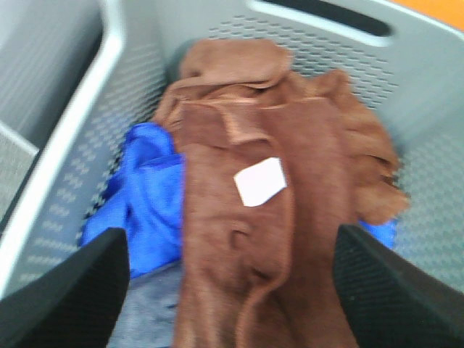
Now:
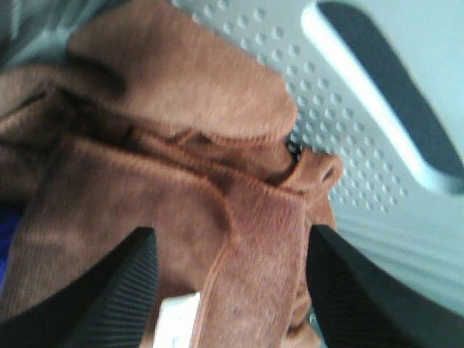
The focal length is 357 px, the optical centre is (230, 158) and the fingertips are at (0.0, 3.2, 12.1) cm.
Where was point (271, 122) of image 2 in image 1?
[275, 60]
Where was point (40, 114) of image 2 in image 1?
[184, 105]
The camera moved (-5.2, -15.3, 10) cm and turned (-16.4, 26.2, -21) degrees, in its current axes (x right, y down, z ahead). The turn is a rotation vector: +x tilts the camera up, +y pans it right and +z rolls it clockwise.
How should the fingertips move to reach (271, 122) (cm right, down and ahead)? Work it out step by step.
In image 1: (275, 60)
Lens distortion: small
Without the rotation = (275, 60) rotated by (16.4, -26.2, 21) degrees = (165, -71)
Parallax in y = -71 - 122 = -193 px
Pixels from centre = -71 - 158 = -229 px
Depth = (focal length * move down - pixels from centre * move ahead) / parallax = (357 * (-15.3) - (-229) * 10) / (-193) = (-5462.1 - (-2290)) / (-193) = -3172.1 / (-193) = 16.4 cm
Right of the camera = (x - centre x) * depth / focal length = (271 - 230) * 16.4 / 357 = 1.9 cm
Down from the camera = (y - centre y) * depth / focal length = (122 - 158) * 16.4 / 357 = -1.7 cm
Offset = (right, down, depth) - fingertips = (1.9, -1.7, 16.4) - (0.0, 3.2, 12.1) = (1.9, -4.9, 4.3) cm
Between the fingers? no
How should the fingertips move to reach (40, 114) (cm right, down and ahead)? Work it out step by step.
In image 1: (184, 105)
Lens distortion: small
Without the rotation = (184, 105) rotated by (16.4, -26.2, 21) degrees = (34, -81)
Parallax in y = -81 - 114 = -195 px
Pixels from centre = -81 - 158 = -239 px
Depth = (focal length * move down - pixels from centre * move ahead) / parallax = (357 * (-15.3) - (-239) * 10) / (-195) = (-5462.1 - (-2390)) / (-195) = -3072.1 / (-195) = 15.8 cm
Right of the camera: about -8.3 cm
Down from the camera: about -1.9 cm
Offset = (right, down, depth) - fingertips = (-8.3, -1.9, 15.8) - (0.0, 3.2, 12.1) = (-8.3, -5.1, 3.7) cm
Between the fingers? no
